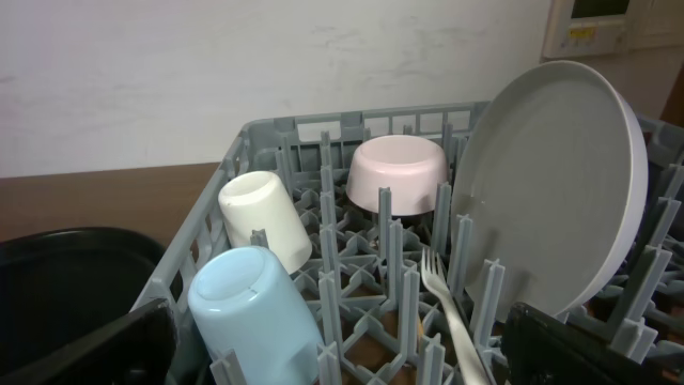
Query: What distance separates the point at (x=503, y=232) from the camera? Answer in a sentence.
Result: From where the picture was taken, the point at (x=503, y=232) is about 27.7 cm away.
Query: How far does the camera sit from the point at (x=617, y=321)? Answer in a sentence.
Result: The point at (x=617, y=321) is at a depth of 24.3 cm.
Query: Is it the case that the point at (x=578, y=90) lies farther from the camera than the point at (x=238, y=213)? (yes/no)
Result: no
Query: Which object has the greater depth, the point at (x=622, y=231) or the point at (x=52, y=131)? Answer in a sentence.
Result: Comparing the point at (x=52, y=131) and the point at (x=622, y=231), the more distant object is the point at (x=52, y=131).
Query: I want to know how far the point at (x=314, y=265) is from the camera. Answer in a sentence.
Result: The z-distance from the camera to the point at (x=314, y=265) is 34.0 cm.
